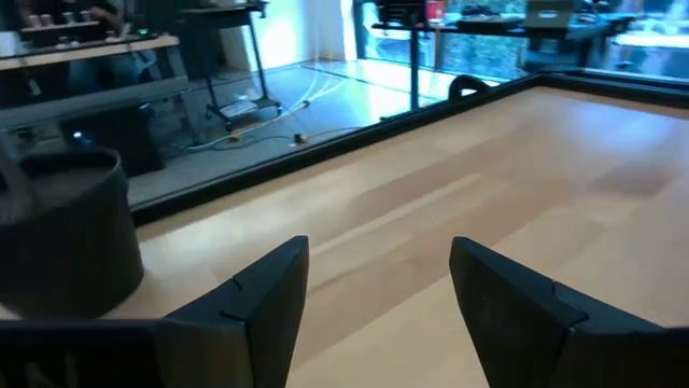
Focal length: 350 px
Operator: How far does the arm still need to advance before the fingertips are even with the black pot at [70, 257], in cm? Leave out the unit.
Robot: 10.1
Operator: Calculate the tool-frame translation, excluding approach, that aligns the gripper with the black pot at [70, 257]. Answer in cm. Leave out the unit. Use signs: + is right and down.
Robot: [-19.2, 5.8]
